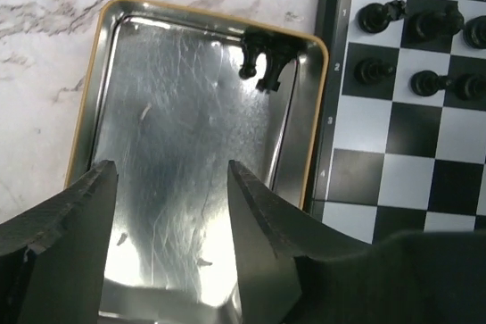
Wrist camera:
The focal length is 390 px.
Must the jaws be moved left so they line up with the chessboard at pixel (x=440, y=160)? no
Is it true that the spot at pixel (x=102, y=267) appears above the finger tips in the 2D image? no
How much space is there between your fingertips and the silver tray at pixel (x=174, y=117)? 3.7 inches
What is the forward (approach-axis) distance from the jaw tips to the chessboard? 1.9 inches
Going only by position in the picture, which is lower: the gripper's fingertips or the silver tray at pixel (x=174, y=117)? the gripper's fingertips
